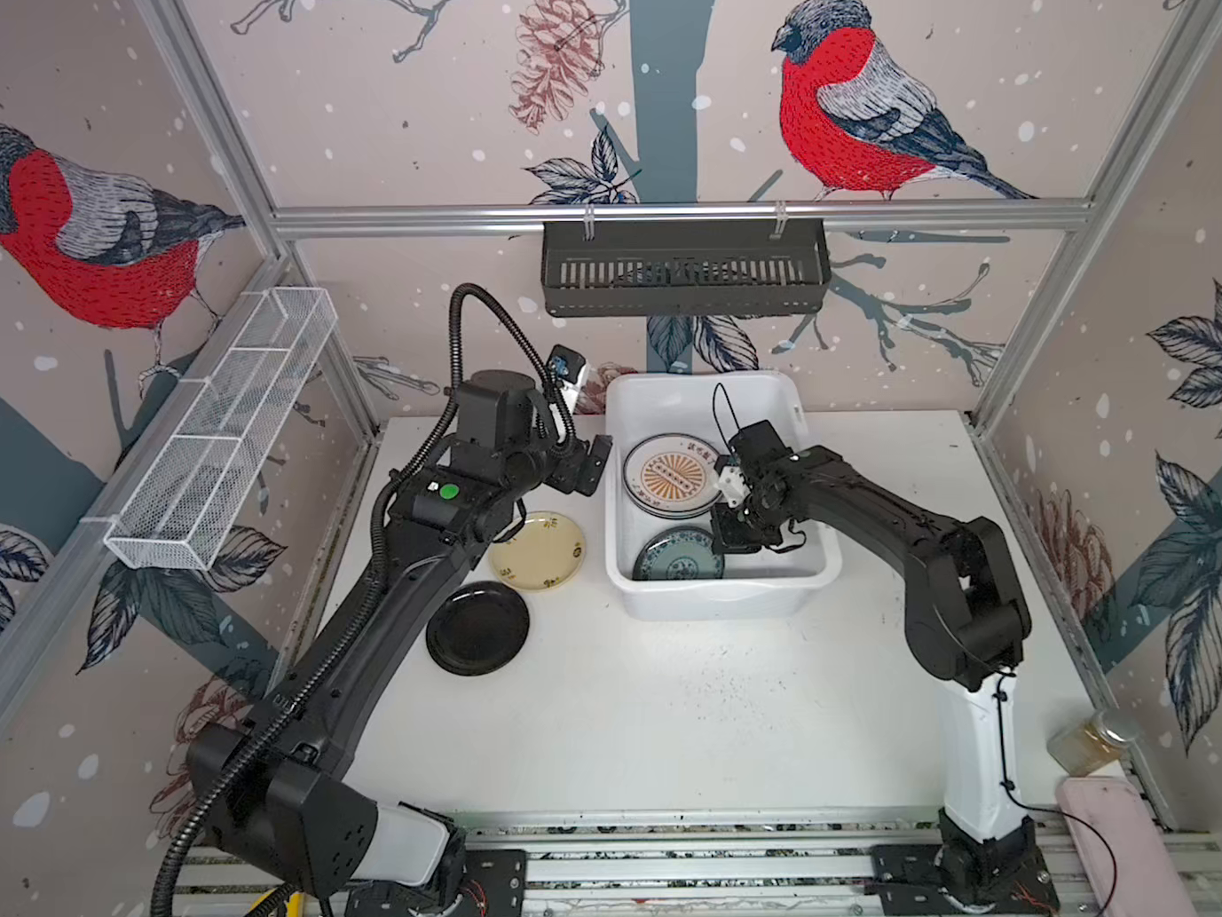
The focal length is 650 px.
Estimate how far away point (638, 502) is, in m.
1.073
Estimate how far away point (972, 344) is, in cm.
115.1
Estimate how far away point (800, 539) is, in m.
0.837
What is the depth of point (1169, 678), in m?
0.830
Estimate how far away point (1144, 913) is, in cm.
70.3
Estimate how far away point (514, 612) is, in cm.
96.1
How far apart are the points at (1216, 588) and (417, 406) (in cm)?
124.0
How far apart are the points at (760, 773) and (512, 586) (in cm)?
44.5
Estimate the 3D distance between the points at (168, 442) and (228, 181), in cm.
40.1
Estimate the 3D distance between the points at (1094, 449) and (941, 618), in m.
0.580
